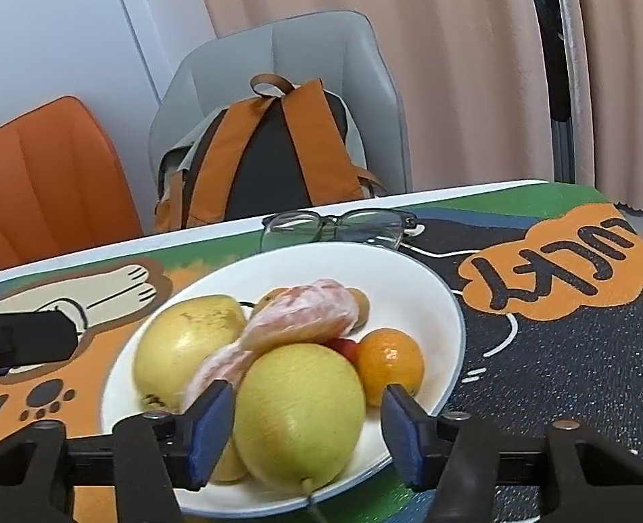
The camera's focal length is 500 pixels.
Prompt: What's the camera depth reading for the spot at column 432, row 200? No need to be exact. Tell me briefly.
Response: Roughly 45 cm.

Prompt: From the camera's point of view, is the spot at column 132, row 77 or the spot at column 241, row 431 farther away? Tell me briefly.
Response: That would be the spot at column 132, row 77.

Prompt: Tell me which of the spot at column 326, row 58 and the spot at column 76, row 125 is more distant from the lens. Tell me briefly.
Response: The spot at column 76, row 125 is deeper.

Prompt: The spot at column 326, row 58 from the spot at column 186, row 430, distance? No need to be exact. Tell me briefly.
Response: Around 76 cm, point to point.

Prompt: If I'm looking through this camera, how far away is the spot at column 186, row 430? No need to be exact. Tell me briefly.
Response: 10 cm, roughly.

